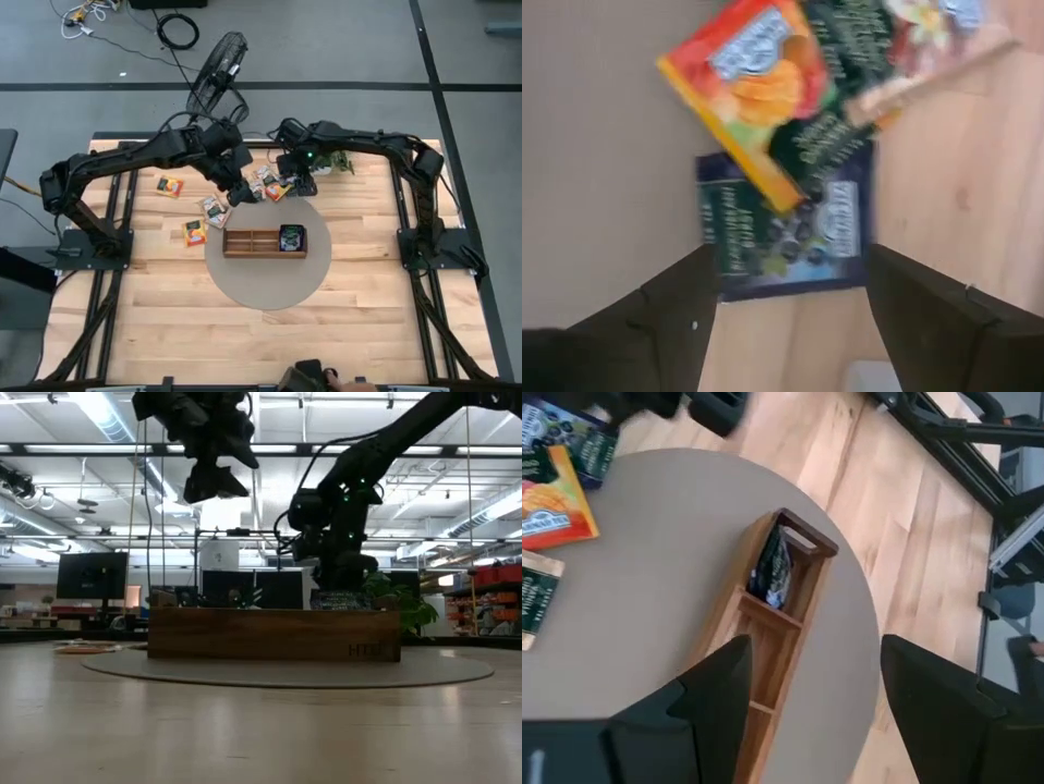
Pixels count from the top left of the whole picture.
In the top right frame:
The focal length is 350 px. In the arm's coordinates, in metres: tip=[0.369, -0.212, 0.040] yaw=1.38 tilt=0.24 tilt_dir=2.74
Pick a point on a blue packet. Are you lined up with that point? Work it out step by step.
Blue packet: pixel (787, 235)
Where the gripper would land: (781, 230)
Gap right in the image ≈ 0.003 m
Gap up in the image ≈ -0.003 m
Image right, in the arm's axes = (cos(yaw), sin(yaw)) = (cos(1.38), sin(1.38)) = (0.190, 0.982)
Image up, in the arm's axes = (-sin(yaw), cos(yaw)) = (-0.982, 0.190)
Move = gap right × image right + gap up × image up = 0.003 × (0.190, 0.982) + (-0.003) × (-0.982, 0.190) = (0.004, 0.002) m
Target = tip + move = (0.369, -0.212) + (0.004, 0.002) = (0.373, -0.210) m
Length of the move = √(0.004² + 0.002²) = 0.004 m
Lined up (within 0.02 m)? 0.004 < 0.02, so yes
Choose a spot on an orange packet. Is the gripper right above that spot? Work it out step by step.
Orange packet: pixel (743, 83)
Where the gripper would land: (781, 230)
Gap right in the image ≈ -0.016 m
Gap up in the image ≈ 0.059 m
Image right, in the arm's axes = (cos(yaw), sin(yaw)) = (cos(1.38), sin(1.38)) = (0.190, 0.982)
Image up, in the arm's axes = (-sin(yaw), cos(yaw)) = (-0.982, 0.190)
Move = gap right × image right + gap up × image up = -0.016 × (0.190, 0.982) + 0.059 × (-0.982, 0.190) = (-0.061, -0.005) m
Target = tip + move = (0.369, -0.212) + (-0.061, -0.005) = (0.308, -0.217) m
Length of the move = √((-0.061)² + (-0.005)²) = 0.061 m
Lined up (within 0.02 m)? 0.061 ≥ 0.02, so no
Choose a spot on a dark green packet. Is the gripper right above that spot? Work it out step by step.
Dark green packet: pixel (896, 45)
Where the gripper would land: (781, 230)
Gap right in the image ≈ 0.045 m
Gap up in the image ≈ 0.075 m
Image right, in the arm's axes = (cos(yaw), sin(yaw)) = (cos(1.38), sin(1.38)) = (0.190, 0.982)
Image up, in the arm's axes = (-sin(yaw), cos(yaw)) = (-0.982, 0.190)
Move = gap right × image right + gap up × image up = 0.045 × (0.190, 0.982) + 0.075 × (-0.982, 0.190) = (-0.065, 0.058) m
Target = tip + move = (0.369, -0.212) + (-0.065, 0.058) = (0.304, -0.154) m
Length of the move = √((-0.065)² + 0.058²) = 0.087 m
Lined up (within 0.02 m)? 0.087 ≥ 0.02, so no
